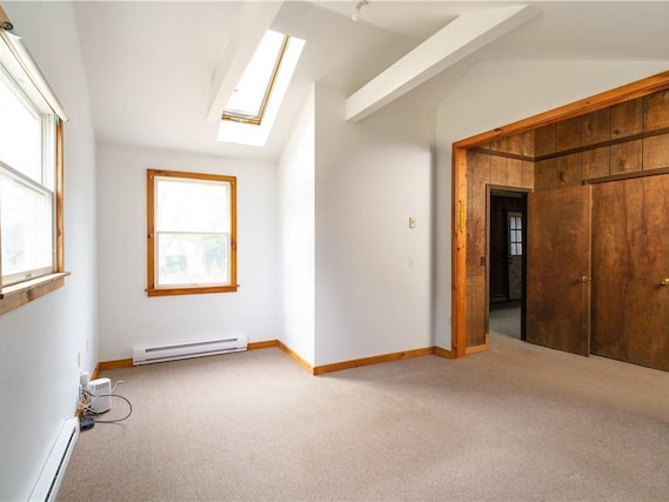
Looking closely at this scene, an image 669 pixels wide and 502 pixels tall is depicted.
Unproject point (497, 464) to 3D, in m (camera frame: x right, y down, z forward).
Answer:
(0.93, 1.22, 2.04)

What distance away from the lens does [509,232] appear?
775cm

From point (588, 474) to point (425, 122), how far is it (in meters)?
3.42

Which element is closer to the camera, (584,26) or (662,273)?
(584,26)

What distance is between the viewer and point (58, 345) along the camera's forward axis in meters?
2.11

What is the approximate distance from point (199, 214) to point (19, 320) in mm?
2800

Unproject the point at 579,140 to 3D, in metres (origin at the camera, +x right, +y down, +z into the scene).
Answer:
(2.91, -1.32, 4.25)

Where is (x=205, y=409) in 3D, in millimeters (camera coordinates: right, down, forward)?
(-989, 1214, 2761)

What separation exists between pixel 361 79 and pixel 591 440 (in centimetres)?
344

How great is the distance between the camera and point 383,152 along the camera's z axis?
150 inches

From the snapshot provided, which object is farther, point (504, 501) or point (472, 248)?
point (472, 248)

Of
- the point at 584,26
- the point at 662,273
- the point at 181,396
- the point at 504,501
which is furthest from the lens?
the point at 662,273

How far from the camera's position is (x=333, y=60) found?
3.20 m

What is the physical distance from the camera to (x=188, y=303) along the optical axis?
408cm

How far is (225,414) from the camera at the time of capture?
2681 millimetres

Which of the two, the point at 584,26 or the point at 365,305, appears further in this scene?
the point at 365,305

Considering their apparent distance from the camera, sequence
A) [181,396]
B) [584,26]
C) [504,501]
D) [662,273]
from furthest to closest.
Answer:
[662,273]
[181,396]
[584,26]
[504,501]

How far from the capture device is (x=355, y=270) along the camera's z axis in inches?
145

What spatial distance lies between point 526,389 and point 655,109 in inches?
122

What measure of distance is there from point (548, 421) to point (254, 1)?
3509 millimetres

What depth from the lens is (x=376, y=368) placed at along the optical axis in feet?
12.0

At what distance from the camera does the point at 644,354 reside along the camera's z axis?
3.67m

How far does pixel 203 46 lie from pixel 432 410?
3.36 meters
